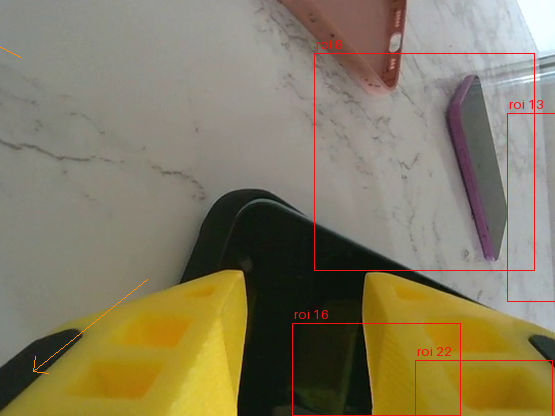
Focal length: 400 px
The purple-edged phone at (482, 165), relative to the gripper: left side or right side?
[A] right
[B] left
A
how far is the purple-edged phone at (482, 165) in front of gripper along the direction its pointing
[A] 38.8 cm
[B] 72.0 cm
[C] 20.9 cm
C
